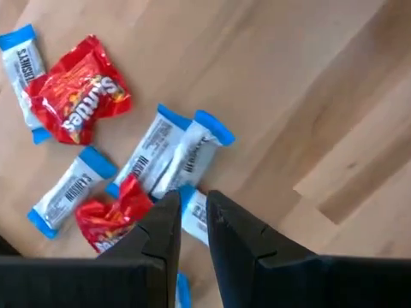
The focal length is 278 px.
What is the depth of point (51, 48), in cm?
23.8
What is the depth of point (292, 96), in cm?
20.5
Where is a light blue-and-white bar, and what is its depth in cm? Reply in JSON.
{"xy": [193, 213], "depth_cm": 21.2}
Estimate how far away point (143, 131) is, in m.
0.233
